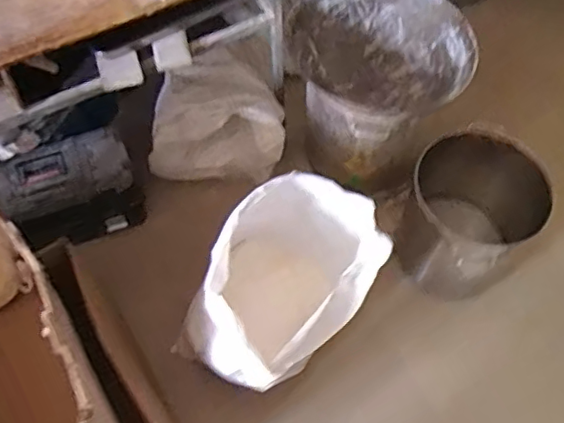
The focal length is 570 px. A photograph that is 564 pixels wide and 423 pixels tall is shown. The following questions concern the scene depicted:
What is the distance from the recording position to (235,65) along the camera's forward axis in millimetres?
1607

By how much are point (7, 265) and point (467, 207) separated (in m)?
1.10

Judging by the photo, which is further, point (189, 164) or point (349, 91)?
point (189, 164)

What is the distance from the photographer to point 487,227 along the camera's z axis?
1.47 metres

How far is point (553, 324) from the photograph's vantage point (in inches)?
60.59

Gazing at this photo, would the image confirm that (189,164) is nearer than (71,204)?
No

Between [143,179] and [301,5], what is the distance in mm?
686

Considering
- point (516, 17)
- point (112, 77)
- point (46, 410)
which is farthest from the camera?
point (516, 17)

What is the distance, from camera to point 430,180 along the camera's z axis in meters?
1.52

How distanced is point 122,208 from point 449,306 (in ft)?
3.14

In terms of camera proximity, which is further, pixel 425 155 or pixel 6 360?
pixel 425 155

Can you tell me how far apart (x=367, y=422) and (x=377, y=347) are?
20.1 centimetres

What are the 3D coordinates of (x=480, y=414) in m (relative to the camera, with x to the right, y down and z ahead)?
(0.531, 0.541, 1.532)

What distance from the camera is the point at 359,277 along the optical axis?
98.0cm

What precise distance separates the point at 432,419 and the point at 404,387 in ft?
0.35

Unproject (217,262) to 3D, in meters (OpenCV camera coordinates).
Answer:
(-0.102, 0.080, 0.927)

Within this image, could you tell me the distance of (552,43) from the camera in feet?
6.73

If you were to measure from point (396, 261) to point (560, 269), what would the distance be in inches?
18.10

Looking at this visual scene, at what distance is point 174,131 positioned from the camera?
1.65 meters

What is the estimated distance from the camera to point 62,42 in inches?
45.87

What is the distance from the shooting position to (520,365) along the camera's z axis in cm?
153.9

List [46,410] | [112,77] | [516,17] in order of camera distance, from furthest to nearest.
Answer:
1. [516,17]
2. [112,77]
3. [46,410]

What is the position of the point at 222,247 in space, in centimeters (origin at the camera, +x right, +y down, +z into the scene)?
(-9.3, 5.6, 91.9)
